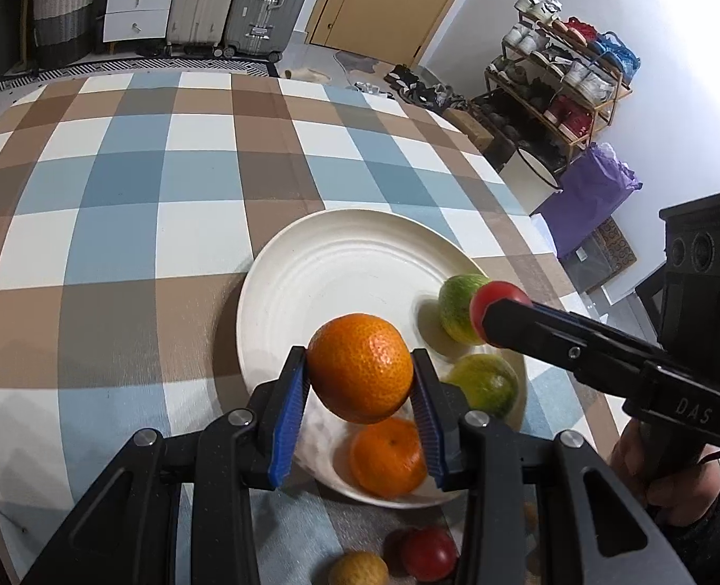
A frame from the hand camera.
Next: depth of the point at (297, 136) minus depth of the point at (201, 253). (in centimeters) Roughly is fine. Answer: 14 cm.
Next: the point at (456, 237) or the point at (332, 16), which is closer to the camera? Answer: The point at (456, 237).
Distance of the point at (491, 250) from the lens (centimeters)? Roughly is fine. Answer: 42 cm.
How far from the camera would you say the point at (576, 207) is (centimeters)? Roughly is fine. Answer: 144 cm.
